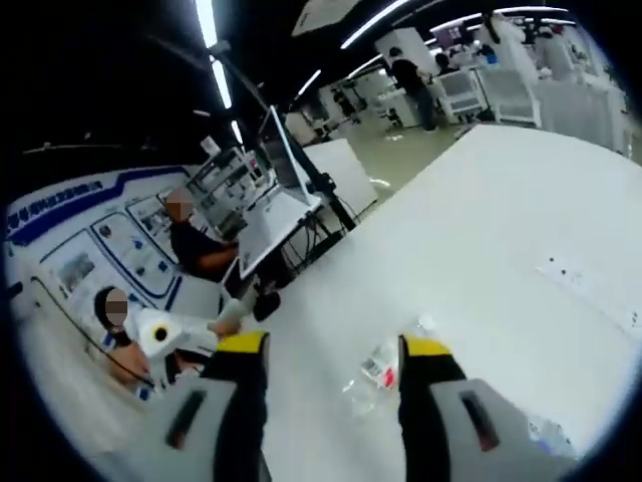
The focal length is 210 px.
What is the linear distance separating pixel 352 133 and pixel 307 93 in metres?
1.591

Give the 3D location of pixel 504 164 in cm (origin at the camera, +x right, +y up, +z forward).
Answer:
(48.3, 22.1, 40.5)

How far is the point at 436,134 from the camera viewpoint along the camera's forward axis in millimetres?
2645

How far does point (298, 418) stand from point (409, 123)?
4.339 meters

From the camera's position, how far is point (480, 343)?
211 mm

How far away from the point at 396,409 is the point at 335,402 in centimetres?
10.3

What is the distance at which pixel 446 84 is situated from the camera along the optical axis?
166.8cm

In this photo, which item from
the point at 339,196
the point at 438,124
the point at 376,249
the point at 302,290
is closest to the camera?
the point at 376,249

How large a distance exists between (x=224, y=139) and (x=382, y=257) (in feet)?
16.965

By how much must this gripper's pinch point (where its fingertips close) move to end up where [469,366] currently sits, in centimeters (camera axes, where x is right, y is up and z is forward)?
(17.5, -10.8, 7.3)

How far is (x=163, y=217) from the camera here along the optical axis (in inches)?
93.93

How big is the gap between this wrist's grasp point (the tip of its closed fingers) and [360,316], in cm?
26.4

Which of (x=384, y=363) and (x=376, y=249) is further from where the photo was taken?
(x=376, y=249)

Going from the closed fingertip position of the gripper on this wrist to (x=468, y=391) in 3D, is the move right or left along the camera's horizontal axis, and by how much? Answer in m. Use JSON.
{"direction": "right", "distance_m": 0.037}

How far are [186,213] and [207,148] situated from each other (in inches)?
133.24

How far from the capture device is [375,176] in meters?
2.680

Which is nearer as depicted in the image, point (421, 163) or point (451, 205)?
point (451, 205)

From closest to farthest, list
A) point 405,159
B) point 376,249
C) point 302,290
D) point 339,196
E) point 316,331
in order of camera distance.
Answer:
point 316,331 < point 376,249 < point 302,290 < point 339,196 < point 405,159

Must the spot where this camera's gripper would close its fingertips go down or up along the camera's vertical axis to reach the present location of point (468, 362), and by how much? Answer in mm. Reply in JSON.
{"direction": "down", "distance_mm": 105}

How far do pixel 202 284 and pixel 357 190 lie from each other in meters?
2.233

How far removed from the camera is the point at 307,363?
35.8 centimetres

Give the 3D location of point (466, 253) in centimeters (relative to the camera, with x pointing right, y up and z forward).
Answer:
(25.1, -1.8, 32.9)

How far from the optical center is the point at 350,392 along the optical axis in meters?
0.271

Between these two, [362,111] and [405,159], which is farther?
[362,111]

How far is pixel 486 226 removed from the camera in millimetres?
336

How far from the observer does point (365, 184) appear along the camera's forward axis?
6.623 feet

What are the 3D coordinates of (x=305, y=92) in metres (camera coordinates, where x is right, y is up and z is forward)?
(-0.638, 3.824, 4.316)
